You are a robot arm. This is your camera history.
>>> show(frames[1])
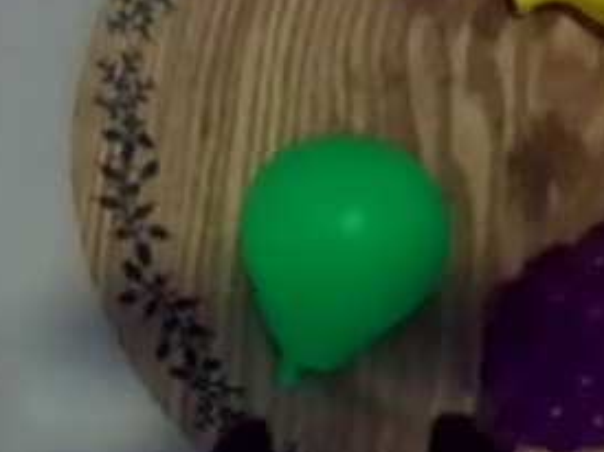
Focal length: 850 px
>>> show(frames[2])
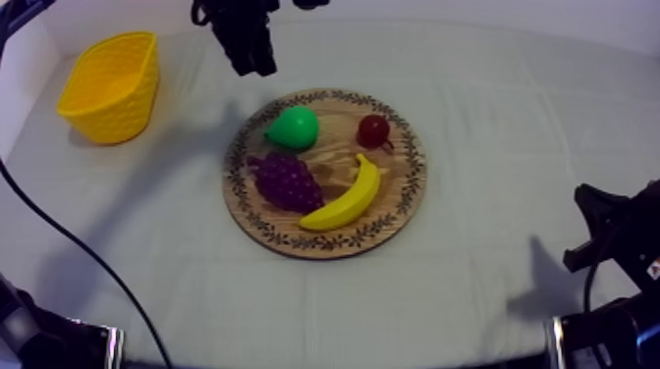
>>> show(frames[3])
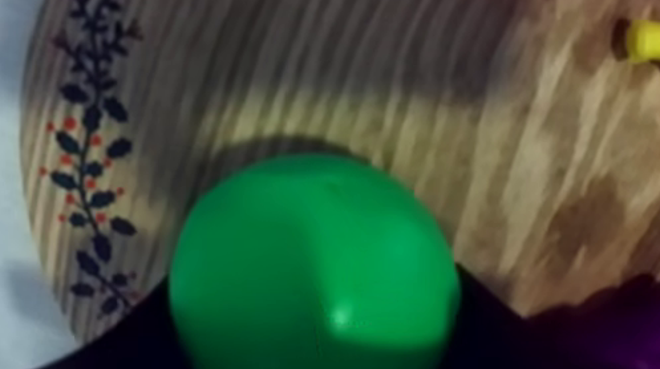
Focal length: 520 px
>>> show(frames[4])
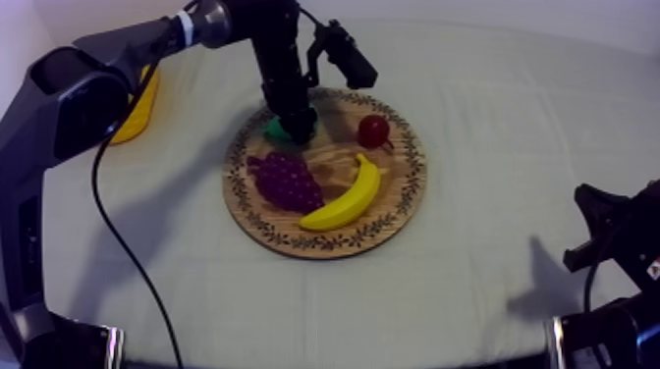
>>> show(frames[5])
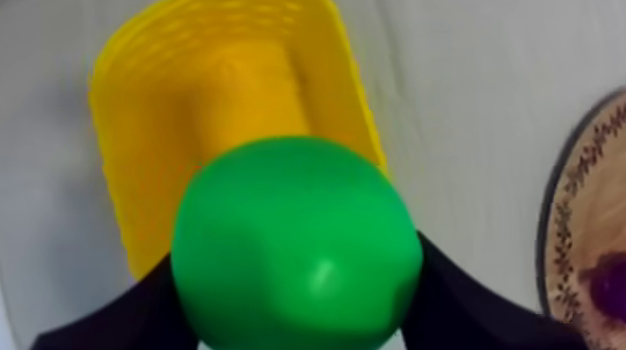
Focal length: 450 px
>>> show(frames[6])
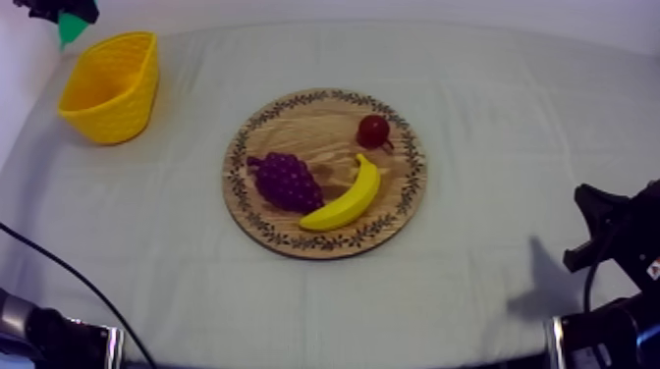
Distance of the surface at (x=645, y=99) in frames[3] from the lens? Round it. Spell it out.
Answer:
fifteen centimetres
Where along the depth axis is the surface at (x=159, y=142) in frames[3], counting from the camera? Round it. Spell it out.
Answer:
thirteen centimetres
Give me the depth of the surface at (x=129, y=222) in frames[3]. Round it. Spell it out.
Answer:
fourteen centimetres
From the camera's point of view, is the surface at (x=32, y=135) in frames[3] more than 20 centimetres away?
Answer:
nope
